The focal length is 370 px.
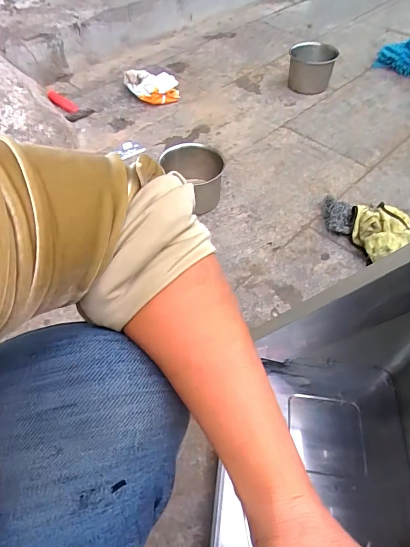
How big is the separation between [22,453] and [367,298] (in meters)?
0.395

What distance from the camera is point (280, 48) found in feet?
5.396

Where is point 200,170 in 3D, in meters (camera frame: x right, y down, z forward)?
(-0.010, -0.256, 0.910)

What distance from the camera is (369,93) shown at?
4.403 ft

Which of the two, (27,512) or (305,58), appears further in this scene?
(305,58)

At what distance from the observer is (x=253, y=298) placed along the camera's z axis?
0.752m

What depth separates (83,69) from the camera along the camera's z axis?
1425 millimetres

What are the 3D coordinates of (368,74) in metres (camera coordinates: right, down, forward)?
(0.636, -0.774, 1.429)

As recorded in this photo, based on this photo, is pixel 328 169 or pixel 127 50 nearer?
pixel 328 169

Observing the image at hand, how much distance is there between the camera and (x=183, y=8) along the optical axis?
1.671m

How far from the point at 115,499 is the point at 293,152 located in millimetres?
1050

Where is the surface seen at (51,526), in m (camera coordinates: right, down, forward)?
(-0.083, 0.138, 0.200)

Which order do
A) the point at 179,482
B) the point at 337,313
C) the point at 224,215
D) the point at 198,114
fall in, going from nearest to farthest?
the point at 337,313
the point at 179,482
the point at 224,215
the point at 198,114

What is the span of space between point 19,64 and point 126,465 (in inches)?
56.53

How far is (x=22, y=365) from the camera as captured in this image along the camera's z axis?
0.228 meters

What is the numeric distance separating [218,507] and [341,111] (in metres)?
1.231

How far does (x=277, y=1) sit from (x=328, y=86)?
3.941 ft

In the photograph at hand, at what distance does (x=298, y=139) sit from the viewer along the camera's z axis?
1133mm

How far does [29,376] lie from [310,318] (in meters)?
0.372

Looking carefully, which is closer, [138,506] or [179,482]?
[138,506]

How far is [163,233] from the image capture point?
224mm

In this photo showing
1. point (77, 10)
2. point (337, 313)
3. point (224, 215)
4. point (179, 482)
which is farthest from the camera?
point (77, 10)

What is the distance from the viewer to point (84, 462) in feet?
0.659
